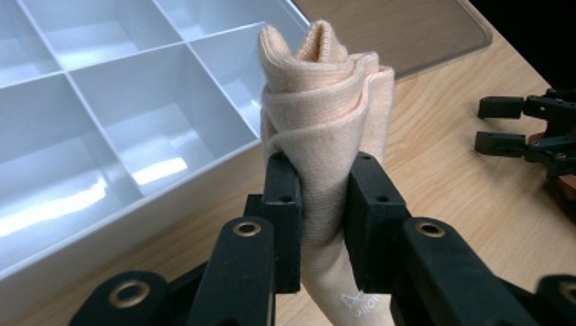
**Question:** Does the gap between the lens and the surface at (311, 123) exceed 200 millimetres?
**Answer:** nope

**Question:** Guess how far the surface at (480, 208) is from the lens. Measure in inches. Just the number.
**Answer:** 11.6

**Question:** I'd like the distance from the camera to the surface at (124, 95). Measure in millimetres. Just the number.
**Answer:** 185

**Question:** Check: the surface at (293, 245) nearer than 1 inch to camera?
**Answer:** nope

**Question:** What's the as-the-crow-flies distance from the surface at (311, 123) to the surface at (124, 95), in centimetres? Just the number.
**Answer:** 14.5

